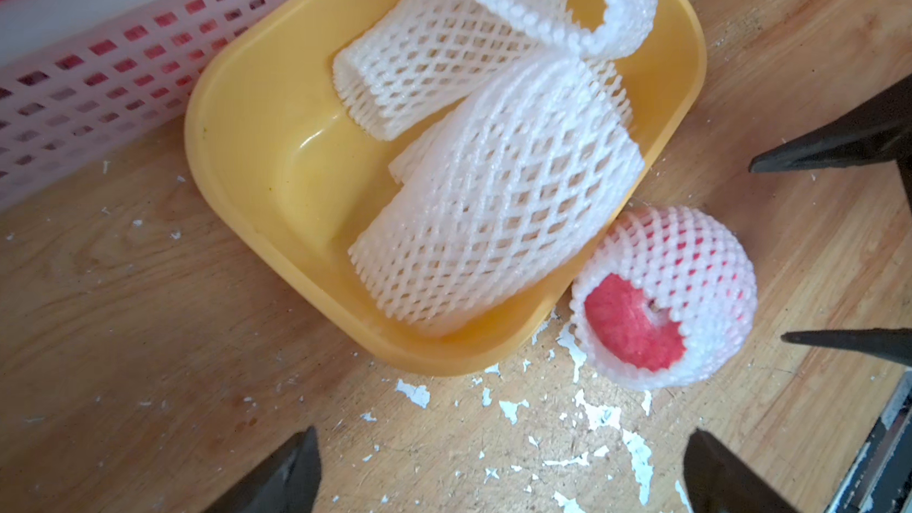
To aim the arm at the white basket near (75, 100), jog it 16.1 cm left and 7.0 cm up.
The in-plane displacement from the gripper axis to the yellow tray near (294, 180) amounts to 11.2 cm left and 2.6 cm up.
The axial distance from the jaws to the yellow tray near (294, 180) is 12.9 cm.
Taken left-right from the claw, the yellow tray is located 11.2 cm left.
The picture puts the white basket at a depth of 13.8 cm.
